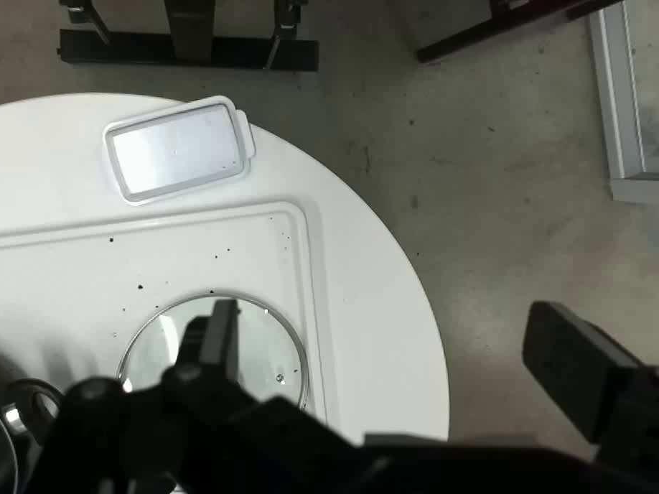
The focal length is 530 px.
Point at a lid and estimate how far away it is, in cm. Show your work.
Position in the image: (179, 148)
Edges: (111, 167), (250, 129)
Size in the image = sqrt((250 - 111)**2 + (167 - 129)**2) = 144 px
Real size ~ 17.0 cm
Distance from the camera = focal length * real size / size in the image = 530 * 17.0 / 144 = 62.6 cm
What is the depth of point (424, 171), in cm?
146.1
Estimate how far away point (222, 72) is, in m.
1.345
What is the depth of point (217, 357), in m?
0.122
